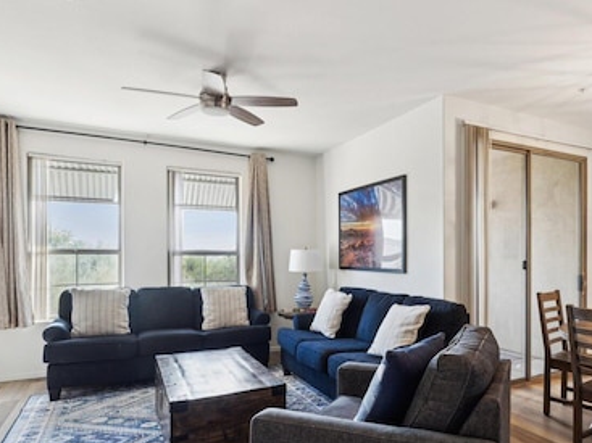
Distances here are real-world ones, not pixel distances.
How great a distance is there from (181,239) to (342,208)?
198 centimetres

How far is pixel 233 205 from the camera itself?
582 cm

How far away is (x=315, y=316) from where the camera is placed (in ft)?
15.2

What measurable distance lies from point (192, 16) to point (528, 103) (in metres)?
2.91

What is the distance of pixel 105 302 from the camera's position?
4.68m

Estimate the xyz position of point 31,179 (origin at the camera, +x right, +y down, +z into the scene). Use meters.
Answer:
(-2.66, -0.39, 5.11)

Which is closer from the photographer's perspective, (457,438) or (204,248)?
(457,438)

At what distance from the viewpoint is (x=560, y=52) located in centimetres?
283

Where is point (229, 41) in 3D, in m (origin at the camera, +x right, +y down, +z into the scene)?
(-0.38, -1.12, 3.00)

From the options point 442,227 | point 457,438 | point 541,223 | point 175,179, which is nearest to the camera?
point 457,438

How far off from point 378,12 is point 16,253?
4202mm

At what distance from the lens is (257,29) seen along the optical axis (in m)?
2.84

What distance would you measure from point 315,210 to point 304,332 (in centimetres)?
206

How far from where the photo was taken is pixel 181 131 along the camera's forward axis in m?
5.18

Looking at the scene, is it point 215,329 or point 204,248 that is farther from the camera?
point 204,248

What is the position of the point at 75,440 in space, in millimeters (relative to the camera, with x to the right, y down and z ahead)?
(-1476, 1510, 3131)

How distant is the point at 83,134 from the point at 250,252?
2172 mm

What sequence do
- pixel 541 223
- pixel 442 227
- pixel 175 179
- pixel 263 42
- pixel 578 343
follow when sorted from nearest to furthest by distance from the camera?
pixel 578 343, pixel 263 42, pixel 442 227, pixel 541 223, pixel 175 179

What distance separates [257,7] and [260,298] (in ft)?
12.1

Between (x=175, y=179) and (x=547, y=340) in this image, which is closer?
(x=547, y=340)

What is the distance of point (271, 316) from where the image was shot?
576cm

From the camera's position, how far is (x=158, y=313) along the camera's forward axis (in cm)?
497

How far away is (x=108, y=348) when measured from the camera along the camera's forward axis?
4271 mm
